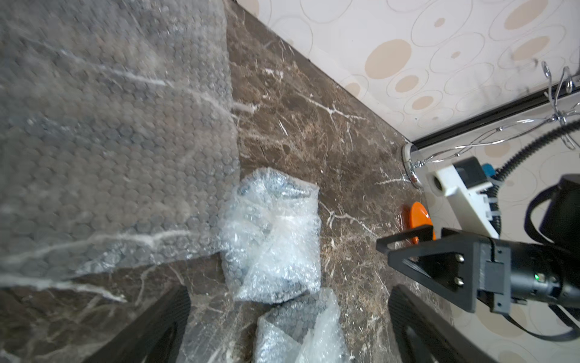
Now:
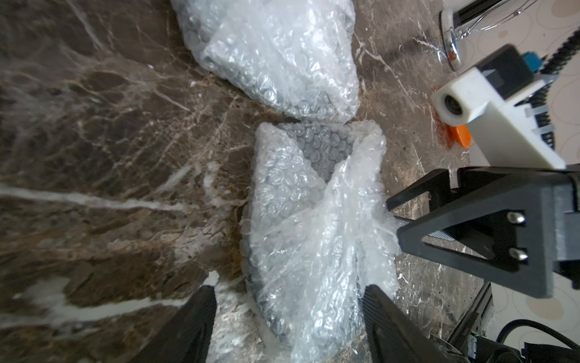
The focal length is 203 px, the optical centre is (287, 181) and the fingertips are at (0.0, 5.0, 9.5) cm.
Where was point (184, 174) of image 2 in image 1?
[217, 353]
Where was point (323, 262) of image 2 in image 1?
out of view
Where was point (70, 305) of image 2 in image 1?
out of view
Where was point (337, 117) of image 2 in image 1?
[308, 291]
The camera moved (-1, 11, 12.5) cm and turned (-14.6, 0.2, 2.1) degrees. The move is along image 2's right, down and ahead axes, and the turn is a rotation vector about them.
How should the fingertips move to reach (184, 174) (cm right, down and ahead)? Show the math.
In image 1: (217, 353)
Lens distortion: small, but non-square pixels can throw off triangulation
Depth ≈ 10.8 cm
Right of the camera = (x - centre x) × depth / focal length = (184 - 287) × 10.8 / 203 = -5.5 cm
Down from the camera = (y - centre y) × depth / focal length = (174 - 181) × 10.8 / 203 = -0.4 cm
From the fingertips = (right, down, depth) - fingertips = (-5.5, -0.4, 10.8) - (0.0, 5.0, 9.5) = (-5.5, -5.4, 1.3) cm
Between the fingers? no
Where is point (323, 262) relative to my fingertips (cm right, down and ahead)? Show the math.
In image 1: out of view, so can't triangulate
Depth ≈ 11.4 cm
Right of the camera ≈ 2.0 cm
Down from the camera ≈ 4.2 cm
From the fingertips = (right, down, depth) - fingertips = (2.0, 4.2, 11.4) - (0.0, 5.0, 9.5) = (2.0, -0.8, 1.9) cm
Between the fingers? no
